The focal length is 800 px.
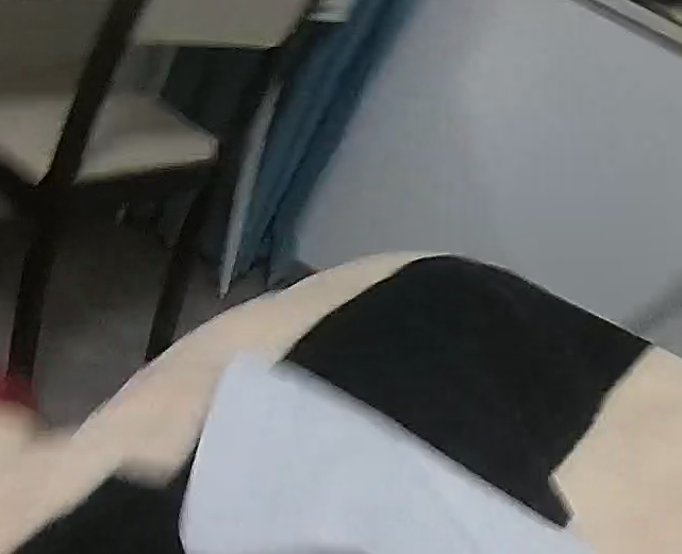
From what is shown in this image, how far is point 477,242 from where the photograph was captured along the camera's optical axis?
152.8cm

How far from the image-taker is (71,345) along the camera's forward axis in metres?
1.359

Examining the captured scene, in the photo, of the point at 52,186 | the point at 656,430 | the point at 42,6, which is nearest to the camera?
the point at 656,430

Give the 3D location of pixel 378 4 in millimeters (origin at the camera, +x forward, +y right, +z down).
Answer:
(1494, 49, -528)

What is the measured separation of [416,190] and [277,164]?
0.280 meters

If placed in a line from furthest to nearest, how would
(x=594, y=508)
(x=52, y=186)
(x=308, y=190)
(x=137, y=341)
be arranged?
(x=308, y=190), (x=137, y=341), (x=52, y=186), (x=594, y=508)

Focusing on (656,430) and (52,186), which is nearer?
(656,430)

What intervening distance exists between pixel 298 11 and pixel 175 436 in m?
1.031

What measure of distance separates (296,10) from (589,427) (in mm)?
968

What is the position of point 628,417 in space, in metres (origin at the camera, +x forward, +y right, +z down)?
(0.292, 0.110, 0.052)

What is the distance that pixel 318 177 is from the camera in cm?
168.2

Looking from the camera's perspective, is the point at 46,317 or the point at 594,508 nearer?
the point at 594,508

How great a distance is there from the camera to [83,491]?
160 millimetres

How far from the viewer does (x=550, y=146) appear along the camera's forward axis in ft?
4.729

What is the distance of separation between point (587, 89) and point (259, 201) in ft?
2.191

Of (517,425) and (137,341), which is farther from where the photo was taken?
(137,341)

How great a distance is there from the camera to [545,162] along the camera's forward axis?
4.748 feet

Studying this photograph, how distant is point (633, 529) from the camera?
0.235m

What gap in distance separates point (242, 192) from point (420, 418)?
1362 mm

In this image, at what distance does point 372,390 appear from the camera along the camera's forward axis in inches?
9.29

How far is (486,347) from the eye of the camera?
286mm

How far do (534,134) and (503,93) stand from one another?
0.101m

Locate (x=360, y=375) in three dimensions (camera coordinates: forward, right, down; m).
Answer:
(0.243, 0.006, 0.030)
